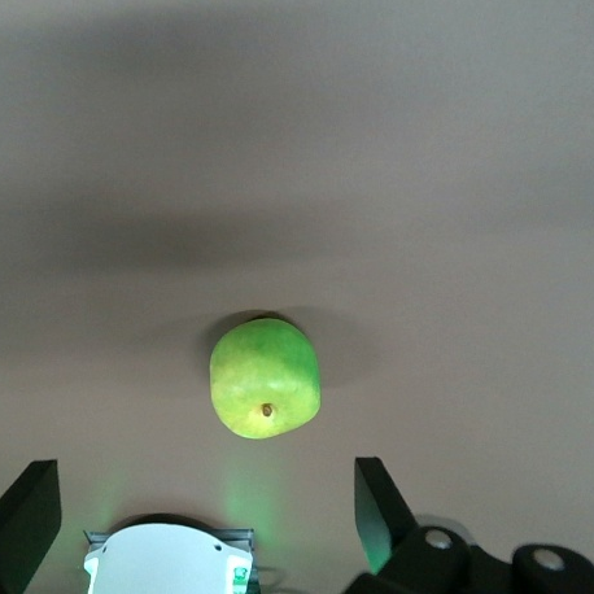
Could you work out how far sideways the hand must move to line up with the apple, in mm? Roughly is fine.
right: 28

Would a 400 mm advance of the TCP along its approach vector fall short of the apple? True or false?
false

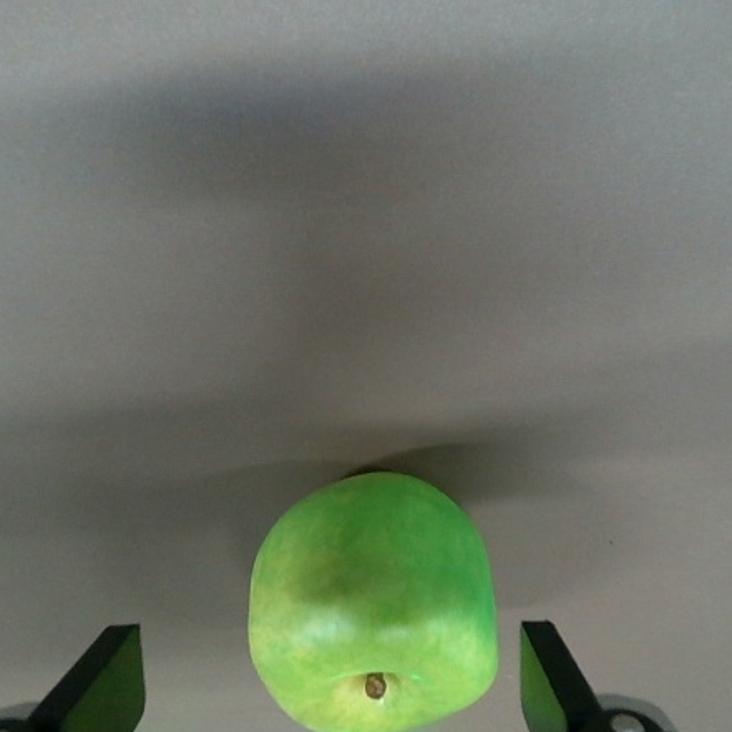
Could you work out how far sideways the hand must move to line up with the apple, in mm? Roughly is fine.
right: 11

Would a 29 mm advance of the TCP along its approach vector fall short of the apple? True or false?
false

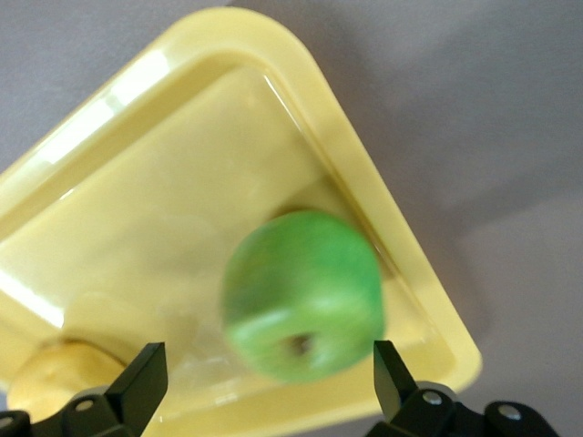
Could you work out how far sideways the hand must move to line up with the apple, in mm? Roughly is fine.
right: 16

